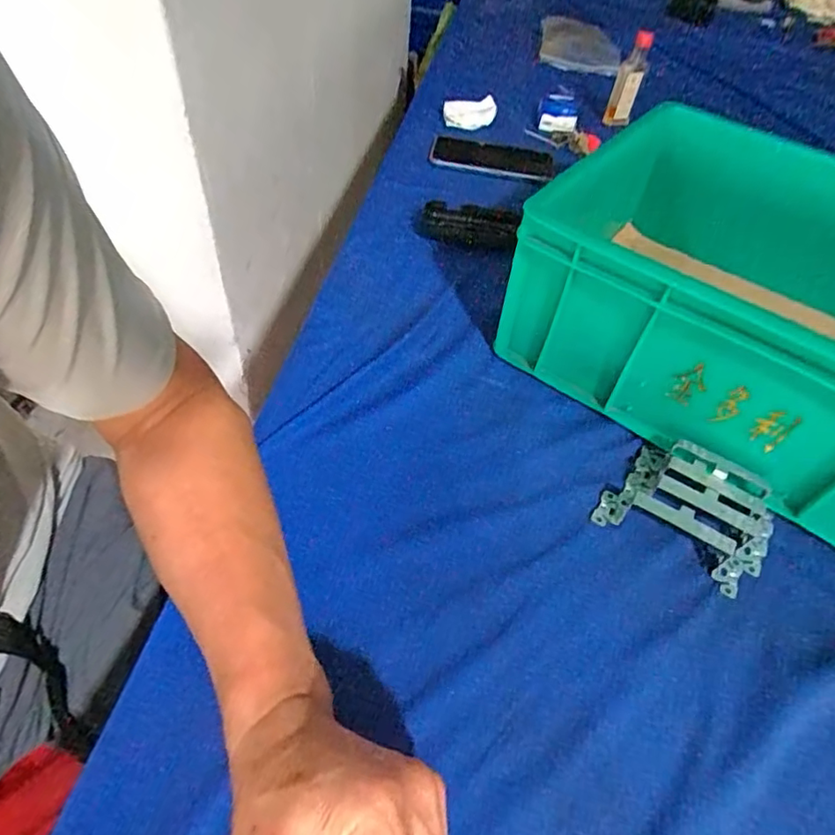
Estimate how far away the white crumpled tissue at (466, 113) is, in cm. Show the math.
Endpoints: (442, 118), (497, 110)
True span ≈ 8.1 cm
Apparent span = √((497 − 442)² + (118 − 110)²) = 56 px
Focal length ≈ 550 px
Distance from the camera = focal length × true span / apparent span = 550 × 8.1 / 56 = 79.6 cm
